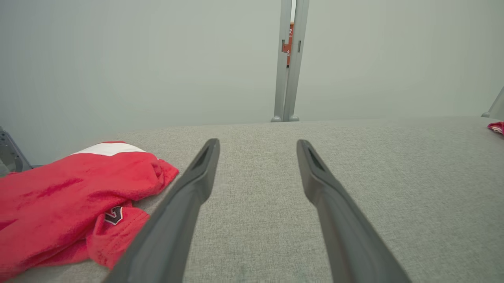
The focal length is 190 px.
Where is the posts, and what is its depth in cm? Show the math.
Pixel: (289, 78)
Edge pixels: (277, 60), (301, 62)
Apparent size = √((301 − 277)² + (62 − 60)²) = 24 px
True size ≈ 8.1 cm
Depth = focal length × true size / apparent size = 190 × 8.1 / 24 = 64.1 cm
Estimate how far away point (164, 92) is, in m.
0.63
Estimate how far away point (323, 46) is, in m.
0.61
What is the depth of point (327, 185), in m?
0.07
